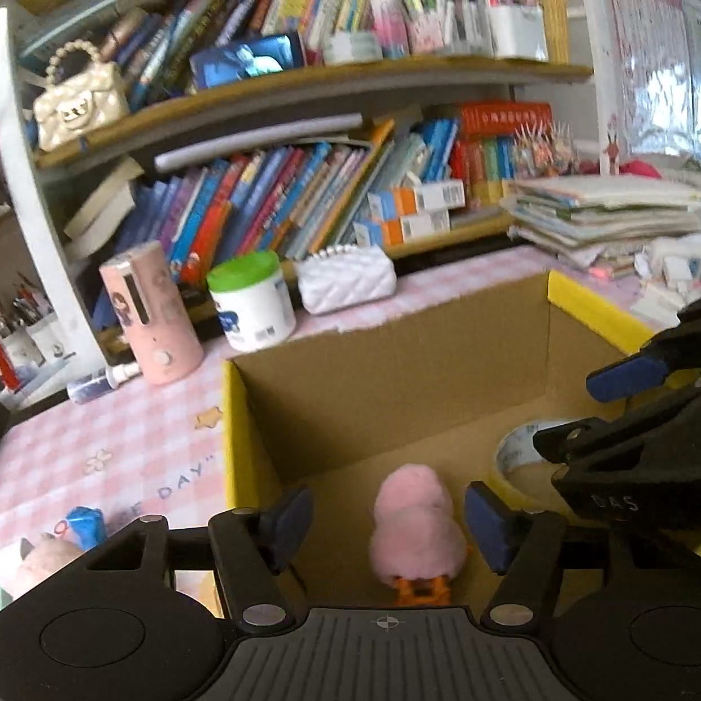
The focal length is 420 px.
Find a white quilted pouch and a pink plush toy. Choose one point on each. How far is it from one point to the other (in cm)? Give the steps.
White quilted pouch: at (342, 276), depth ≈ 52.6 cm
Pink plush toy: at (417, 541), depth ≈ 20.6 cm
Difference across the image ≈ 23.6 cm
Depth difference = 52.6 − 20.6 = 32.0 cm
Total distance = √(difference across the image² + depth difference²) = √(23.6² + 32.0²) = 39.8 cm
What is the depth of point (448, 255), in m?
0.680
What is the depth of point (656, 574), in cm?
6.4
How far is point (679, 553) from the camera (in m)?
0.070
